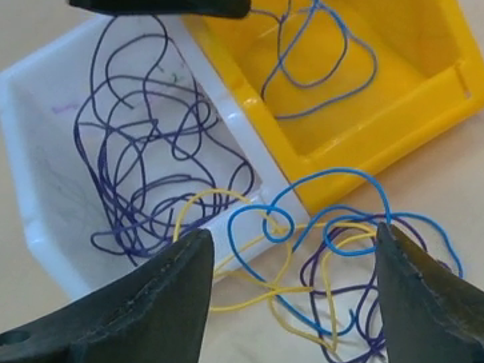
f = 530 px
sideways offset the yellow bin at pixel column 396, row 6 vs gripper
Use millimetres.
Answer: Looks like 56 millimetres to the right.
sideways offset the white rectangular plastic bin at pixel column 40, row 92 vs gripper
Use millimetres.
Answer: Looks like 165 millimetres to the left.
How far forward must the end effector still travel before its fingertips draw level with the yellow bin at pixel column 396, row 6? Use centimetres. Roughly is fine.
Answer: 19 centimetres ahead.
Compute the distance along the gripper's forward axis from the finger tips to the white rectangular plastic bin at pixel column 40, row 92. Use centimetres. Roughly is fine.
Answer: Estimated 17 centimetres.
